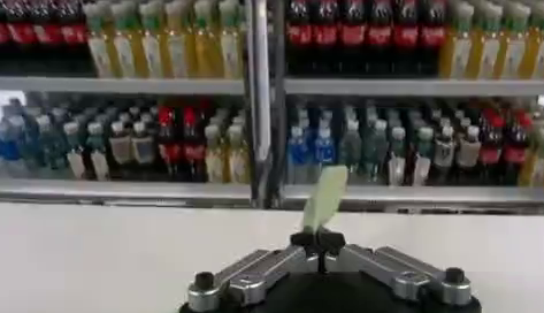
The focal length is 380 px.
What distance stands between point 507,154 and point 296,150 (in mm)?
628

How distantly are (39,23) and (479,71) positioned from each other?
1.198m

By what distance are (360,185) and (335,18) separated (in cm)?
48.7

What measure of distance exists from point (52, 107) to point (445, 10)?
1245 mm

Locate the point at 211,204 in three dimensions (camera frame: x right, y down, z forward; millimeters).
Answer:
(-180, 144, 1173)

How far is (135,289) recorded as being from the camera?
31.9 cm

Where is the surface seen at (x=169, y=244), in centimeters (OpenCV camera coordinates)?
(-9.5, 8.2, 36.7)

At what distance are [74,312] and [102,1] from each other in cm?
101.2

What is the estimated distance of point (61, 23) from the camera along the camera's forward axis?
108.4cm

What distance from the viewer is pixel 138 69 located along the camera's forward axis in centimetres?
111.0

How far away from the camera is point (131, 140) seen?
1189 mm

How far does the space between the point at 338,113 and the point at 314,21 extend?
1.093ft

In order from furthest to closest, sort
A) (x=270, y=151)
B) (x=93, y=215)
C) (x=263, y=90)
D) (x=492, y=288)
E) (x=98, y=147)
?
1. (x=98, y=147)
2. (x=270, y=151)
3. (x=263, y=90)
4. (x=93, y=215)
5. (x=492, y=288)

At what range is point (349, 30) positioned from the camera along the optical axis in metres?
0.999

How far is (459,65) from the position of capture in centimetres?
99.3

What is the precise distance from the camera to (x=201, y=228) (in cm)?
38.6

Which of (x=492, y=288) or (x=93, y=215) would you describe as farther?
(x=93, y=215)

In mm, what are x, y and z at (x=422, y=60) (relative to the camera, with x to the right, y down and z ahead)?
(418, -266, 1020)

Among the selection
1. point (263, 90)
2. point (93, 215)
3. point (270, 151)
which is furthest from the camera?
point (270, 151)

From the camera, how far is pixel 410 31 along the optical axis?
3.207 ft

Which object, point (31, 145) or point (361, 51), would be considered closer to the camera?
point (361, 51)

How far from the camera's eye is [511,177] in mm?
1091

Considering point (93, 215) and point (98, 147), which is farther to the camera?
point (98, 147)
